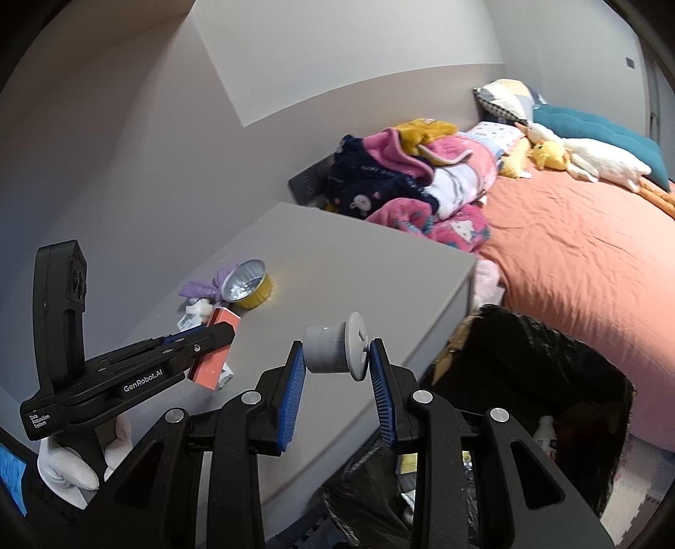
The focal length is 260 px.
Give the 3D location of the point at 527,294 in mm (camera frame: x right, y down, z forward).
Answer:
(506, 29, 558)

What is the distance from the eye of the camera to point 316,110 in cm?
57.7

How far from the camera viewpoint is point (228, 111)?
17.23 inches

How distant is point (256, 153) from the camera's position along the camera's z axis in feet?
1.736

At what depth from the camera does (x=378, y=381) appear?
9.4cm

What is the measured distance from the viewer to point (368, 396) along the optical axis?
0.231 m

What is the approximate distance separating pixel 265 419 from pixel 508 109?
1.767 metres

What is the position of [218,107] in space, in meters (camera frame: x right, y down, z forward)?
(-0.260, -0.381, 0.418)

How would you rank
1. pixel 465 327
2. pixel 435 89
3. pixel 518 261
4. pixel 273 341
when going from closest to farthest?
pixel 273 341 < pixel 465 327 < pixel 518 261 < pixel 435 89

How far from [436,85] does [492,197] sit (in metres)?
0.591

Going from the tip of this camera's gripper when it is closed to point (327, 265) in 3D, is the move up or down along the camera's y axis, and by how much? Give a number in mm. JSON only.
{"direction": "up", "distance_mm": 64}

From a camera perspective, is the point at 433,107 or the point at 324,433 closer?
the point at 324,433

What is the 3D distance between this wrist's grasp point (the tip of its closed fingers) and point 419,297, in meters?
0.189

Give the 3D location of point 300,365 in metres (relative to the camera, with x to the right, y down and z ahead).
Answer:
(-0.017, 0.035, 0.106)

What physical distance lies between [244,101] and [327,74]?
26.5cm

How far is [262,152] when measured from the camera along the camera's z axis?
1.763 ft

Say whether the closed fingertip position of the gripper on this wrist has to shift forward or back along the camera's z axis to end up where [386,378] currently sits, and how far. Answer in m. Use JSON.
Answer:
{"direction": "back", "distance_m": 0.041}

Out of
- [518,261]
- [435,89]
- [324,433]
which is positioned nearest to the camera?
[324,433]

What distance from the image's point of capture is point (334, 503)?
230 millimetres

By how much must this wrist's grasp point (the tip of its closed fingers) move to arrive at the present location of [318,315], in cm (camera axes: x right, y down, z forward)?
(-2.7, 0.3, 19.5)

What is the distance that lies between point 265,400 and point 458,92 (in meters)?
1.539

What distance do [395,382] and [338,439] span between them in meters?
0.172

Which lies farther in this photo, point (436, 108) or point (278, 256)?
point (436, 108)

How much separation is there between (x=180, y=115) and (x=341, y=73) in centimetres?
46.6

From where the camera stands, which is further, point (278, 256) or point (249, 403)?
point (278, 256)

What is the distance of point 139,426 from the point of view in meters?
0.272

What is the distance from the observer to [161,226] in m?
0.444
